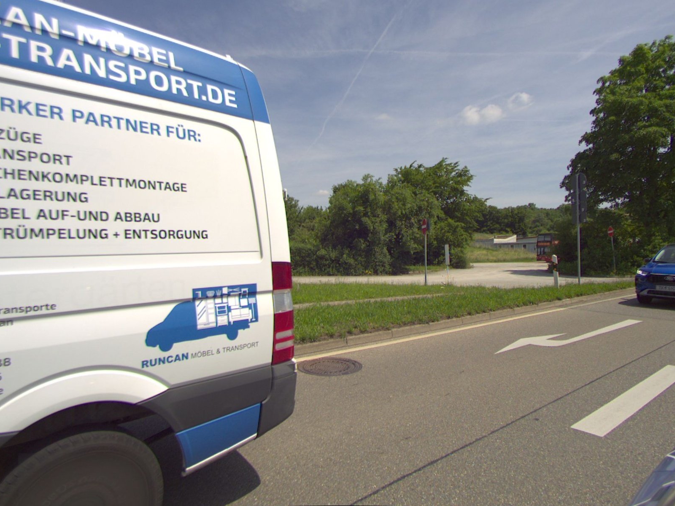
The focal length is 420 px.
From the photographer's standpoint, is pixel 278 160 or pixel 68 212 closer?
pixel 68 212

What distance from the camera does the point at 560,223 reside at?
32250 mm

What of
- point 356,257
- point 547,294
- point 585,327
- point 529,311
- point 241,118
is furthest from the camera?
point 356,257

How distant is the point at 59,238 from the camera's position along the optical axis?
1.81 meters

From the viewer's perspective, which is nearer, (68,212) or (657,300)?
(68,212)

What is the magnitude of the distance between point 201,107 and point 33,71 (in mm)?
741

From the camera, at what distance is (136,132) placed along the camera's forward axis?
2.07 m

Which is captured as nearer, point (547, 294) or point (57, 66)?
point (57, 66)

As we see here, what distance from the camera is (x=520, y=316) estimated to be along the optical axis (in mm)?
9224

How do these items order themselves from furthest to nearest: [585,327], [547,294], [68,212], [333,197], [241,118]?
[333,197] > [547,294] > [585,327] > [241,118] > [68,212]

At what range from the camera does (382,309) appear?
320 inches

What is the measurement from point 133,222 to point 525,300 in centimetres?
997

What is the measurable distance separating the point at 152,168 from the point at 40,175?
0.46 meters

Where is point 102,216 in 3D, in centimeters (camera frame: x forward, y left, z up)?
(193, 107, 16)

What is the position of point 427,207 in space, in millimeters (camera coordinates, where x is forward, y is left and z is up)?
(25809, -5564, 2711)

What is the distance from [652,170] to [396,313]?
82.1 ft

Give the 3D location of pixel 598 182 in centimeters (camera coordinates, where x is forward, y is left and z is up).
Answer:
(2926, -1845, 481)

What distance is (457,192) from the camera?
37.0m

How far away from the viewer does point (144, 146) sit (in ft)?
6.85

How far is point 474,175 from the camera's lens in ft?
124

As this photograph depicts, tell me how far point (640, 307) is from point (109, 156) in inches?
477

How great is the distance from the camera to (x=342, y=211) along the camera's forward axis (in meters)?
24.1

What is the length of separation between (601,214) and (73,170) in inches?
1156
